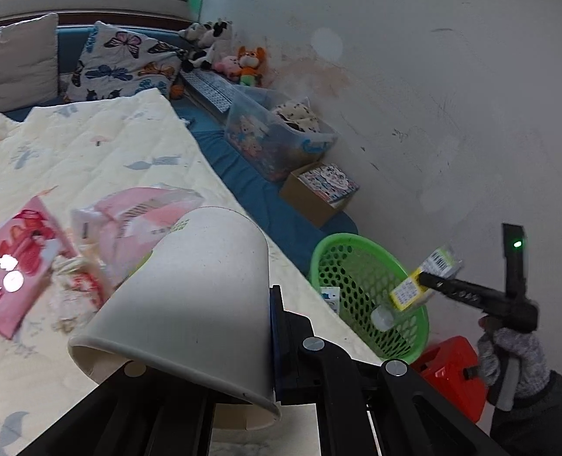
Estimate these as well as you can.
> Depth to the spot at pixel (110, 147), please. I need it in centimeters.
33.8 centimeters
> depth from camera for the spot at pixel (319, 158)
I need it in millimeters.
1145 millimeters
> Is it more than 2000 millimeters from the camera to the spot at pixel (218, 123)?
no
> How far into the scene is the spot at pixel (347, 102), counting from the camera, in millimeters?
1028 millimeters
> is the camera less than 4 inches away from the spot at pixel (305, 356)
yes
